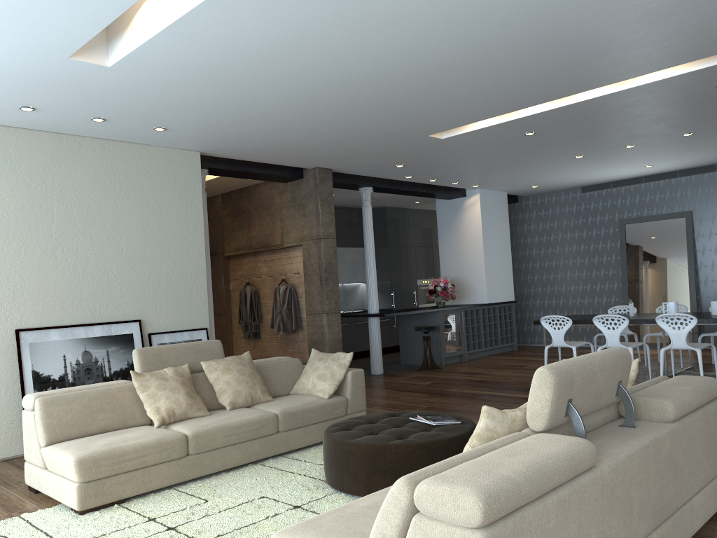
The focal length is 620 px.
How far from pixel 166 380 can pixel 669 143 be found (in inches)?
278

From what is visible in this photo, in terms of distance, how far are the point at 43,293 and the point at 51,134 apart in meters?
1.53

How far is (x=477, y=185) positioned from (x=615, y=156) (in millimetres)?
2463

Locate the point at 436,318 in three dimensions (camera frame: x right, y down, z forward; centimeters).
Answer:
(128, 81, 1015)

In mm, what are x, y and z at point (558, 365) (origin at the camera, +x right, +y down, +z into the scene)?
(801, 386, 2487)

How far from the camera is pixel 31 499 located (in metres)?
4.26

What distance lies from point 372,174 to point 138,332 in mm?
4209

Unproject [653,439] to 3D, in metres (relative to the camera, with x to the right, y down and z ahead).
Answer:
(1.26, 0.73, 2.65)

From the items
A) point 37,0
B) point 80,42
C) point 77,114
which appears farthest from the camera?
point 77,114

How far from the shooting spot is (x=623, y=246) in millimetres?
11059

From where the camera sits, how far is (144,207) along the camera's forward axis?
6.57m

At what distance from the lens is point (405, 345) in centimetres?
1062

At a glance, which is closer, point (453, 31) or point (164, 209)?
point (453, 31)

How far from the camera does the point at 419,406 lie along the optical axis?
265 inches

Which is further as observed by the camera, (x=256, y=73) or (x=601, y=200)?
(x=601, y=200)

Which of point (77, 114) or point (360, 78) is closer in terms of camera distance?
point (360, 78)

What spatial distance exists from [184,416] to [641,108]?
537 cm

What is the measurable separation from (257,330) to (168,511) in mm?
5732

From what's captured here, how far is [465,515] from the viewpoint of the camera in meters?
1.77

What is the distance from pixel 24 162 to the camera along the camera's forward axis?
5.77 metres

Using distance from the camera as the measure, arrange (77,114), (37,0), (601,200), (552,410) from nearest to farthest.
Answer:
(552,410), (37,0), (77,114), (601,200)

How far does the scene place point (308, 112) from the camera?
584 cm

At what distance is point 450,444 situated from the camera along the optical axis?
3.80 meters
